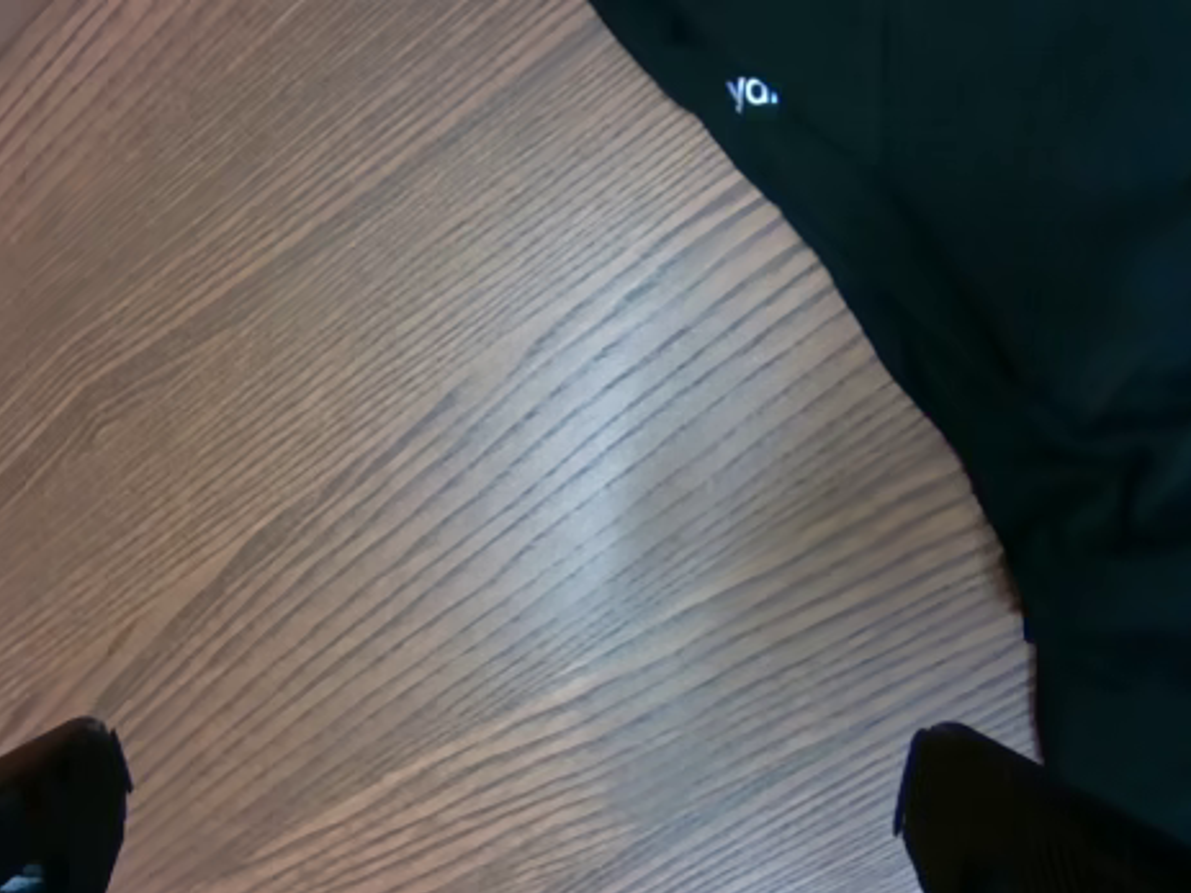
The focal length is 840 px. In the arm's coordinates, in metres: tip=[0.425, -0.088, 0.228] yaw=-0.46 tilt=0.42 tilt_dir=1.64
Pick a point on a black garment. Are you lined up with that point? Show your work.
Black garment: pixel (1048, 165)
Spot straight below the gripper: (651, 510)
Error right in the image ≈ 0.126 m
Error up in the image ≈ 0.117 m
Image right, in the arm's axes = (cos(yaw), sin(yaw)) = (cos(-0.46), sin(-0.46)) = (0.896, -0.444)
Image up, in the arm's axes = (-sin(yaw), cos(yaw)) = (0.444, 0.896)
Move = error right * image right + error up * image up = 0.126 * (0.896, -0.444) + 0.117 * (0.444, 0.896) = (0.165, 0.049) m
Goal = tip + move = (0.425, -0.088) + (0.165, 0.049) = (0.590, -0.039) m
Length of the move = sqrt(0.165^2 + 0.049^2) = 0.172 m
Lined up (within 0.02 m)? 0.172 >= 0.02, so no
